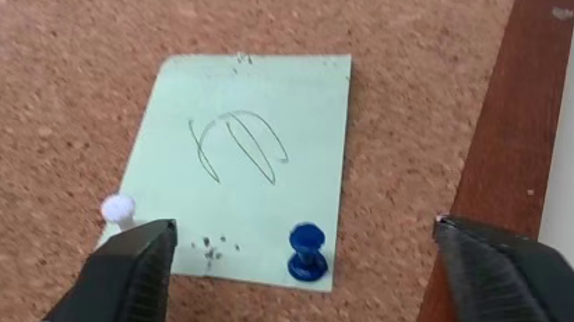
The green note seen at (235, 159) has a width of 0.05 metres.
